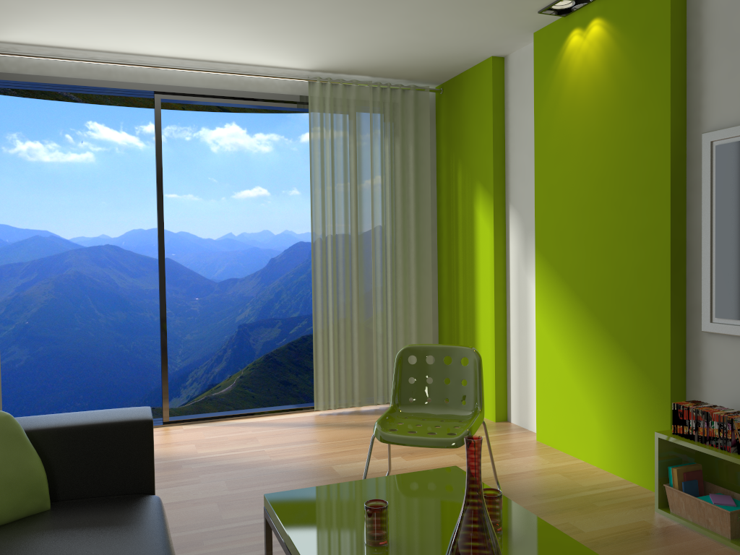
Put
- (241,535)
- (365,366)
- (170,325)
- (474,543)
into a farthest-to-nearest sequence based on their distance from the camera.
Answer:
1. (170,325)
2. (365,366)
3. (241,535)
4. (474,543)

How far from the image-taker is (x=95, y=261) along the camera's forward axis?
1015 centimetres

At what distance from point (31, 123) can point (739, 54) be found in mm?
9693

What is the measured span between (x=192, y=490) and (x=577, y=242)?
2.56m

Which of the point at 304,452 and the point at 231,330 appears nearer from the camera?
the point at 304,452

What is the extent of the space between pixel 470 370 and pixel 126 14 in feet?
9.14

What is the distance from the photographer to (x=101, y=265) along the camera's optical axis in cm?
1019

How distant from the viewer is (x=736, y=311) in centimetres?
287

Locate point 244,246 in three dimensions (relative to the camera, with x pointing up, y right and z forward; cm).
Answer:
(52, -214, 1094)

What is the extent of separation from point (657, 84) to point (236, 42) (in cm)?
258

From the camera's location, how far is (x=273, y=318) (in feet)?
36.2

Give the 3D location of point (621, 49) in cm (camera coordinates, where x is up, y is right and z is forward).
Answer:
(121, 133, 339)

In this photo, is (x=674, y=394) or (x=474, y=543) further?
(x=674, y=394)

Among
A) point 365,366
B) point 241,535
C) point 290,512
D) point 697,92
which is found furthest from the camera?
point 365,366

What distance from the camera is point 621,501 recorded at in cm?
314

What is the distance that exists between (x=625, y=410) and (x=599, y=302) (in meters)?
0.60

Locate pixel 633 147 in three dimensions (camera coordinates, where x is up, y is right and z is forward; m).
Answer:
(0.67, 1.37, 3.33)

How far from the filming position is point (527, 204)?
438cm

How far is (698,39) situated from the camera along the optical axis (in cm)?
306

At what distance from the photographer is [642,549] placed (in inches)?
104

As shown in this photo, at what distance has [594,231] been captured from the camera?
362 centimetres

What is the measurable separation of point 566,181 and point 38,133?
8706 mm

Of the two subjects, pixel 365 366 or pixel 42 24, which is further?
pixel 365 366
